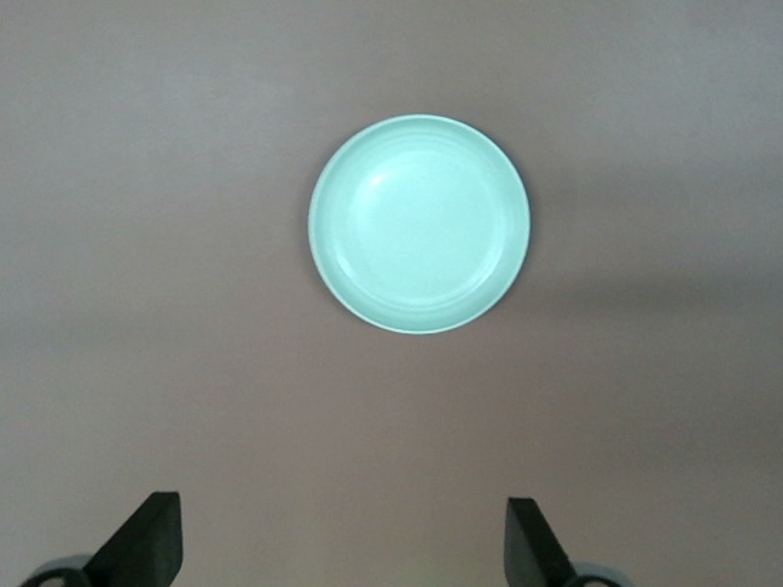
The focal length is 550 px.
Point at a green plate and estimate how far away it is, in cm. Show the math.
Pixel: (420, 214)
Edges: (309, 224), (528, 224)
Apparent span = 528 − 309 = 219 px
Actual span ≈ 20.1 cm
Depth = focal length × actual span / apparent span = 550 × 20.1 / 219 = 50.5 cm
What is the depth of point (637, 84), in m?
0.48
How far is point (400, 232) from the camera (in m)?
0.53
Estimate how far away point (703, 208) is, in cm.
51.3
